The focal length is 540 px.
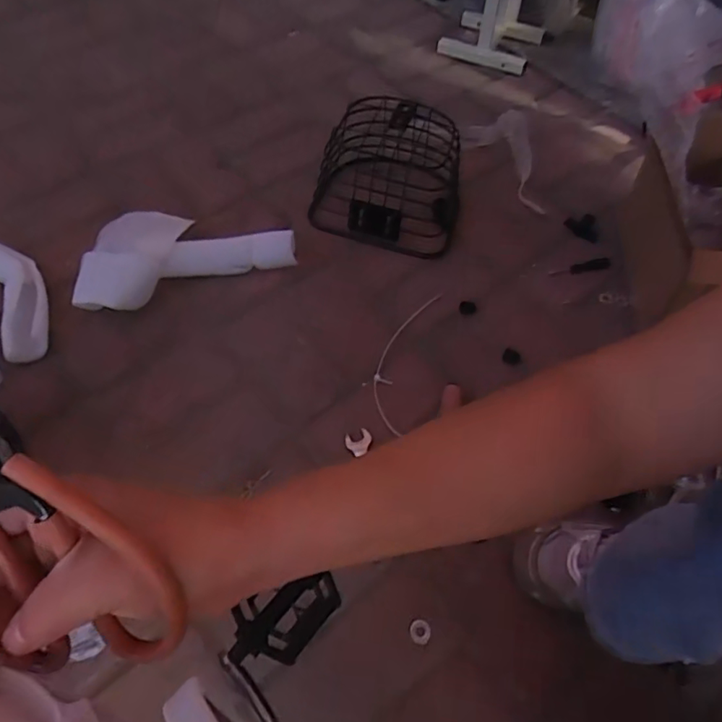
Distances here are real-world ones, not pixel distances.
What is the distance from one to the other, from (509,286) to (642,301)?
19.4 centimetres

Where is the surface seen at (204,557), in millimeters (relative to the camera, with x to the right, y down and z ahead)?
(-67, 83, 238)

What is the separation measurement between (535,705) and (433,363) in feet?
1.285

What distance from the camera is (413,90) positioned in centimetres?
109.1

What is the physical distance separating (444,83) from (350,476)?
39.81 inches

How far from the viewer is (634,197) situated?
0.861 m

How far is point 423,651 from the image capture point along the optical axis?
58.0 cm

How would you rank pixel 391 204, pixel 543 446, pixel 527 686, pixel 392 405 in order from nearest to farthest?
pixel 543 446 → pixel 527 686 → pixel 392 405 → pixel 391 204

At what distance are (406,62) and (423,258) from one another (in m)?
0.492

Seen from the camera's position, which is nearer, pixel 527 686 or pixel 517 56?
pixel 527 686

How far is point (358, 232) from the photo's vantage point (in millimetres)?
848

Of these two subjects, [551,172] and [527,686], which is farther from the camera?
[551,172]

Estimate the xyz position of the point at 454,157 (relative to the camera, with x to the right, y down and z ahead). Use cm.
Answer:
(14.4, -31.4, 80.9)

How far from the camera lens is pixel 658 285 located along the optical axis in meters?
0.795

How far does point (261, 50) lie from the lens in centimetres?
98.5

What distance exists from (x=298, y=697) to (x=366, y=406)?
323mm

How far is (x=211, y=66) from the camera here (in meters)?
0.929

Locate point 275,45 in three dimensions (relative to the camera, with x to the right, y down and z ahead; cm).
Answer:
(-16.7, -61.9, 101.9)

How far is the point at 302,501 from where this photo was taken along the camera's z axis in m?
0.268

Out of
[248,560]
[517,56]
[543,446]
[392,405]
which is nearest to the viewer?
[248,560]

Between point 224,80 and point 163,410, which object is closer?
point 163,410

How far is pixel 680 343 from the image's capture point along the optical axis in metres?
0.259

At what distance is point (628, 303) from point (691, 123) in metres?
0.260
